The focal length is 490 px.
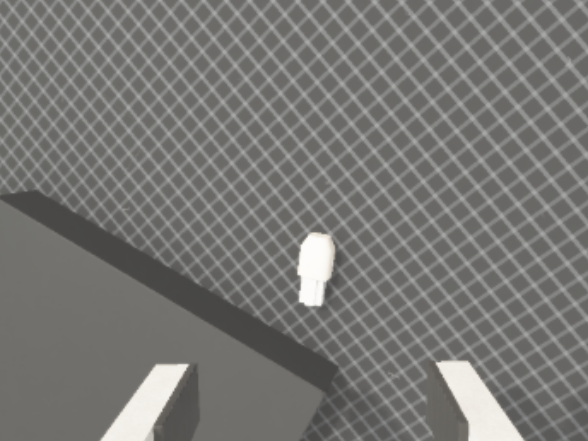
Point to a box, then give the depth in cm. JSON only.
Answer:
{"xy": [91, 347], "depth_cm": 27.9}

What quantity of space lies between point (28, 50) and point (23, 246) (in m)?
0.12

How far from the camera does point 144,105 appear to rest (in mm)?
277

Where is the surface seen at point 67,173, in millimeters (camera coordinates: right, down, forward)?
(-135, -28, 300)

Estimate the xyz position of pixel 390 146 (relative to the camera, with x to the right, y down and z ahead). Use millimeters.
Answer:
(48, -37, 241)

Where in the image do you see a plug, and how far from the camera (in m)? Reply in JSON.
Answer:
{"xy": [315, 267], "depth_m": 0.249}

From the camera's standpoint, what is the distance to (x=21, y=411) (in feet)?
0.99

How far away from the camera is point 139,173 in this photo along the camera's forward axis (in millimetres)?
286

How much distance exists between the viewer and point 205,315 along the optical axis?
0.26 meters

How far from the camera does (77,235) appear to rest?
280 millimetres

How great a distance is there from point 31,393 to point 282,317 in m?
0.16

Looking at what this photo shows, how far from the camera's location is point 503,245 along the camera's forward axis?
0.768 feet

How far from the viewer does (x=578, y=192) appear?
22.0cm

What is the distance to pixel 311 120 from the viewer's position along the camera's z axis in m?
0.25
